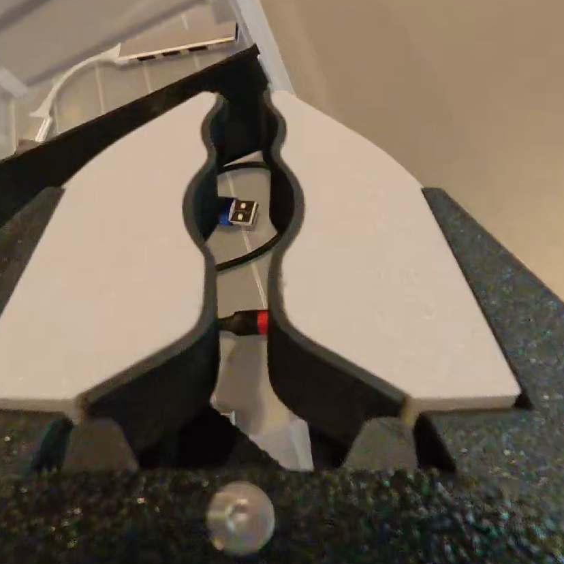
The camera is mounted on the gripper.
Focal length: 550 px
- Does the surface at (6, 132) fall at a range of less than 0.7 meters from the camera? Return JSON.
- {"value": true}
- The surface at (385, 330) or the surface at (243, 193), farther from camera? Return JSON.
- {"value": "surface at (243, 193)"}
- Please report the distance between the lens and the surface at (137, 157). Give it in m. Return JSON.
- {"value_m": 0.098}
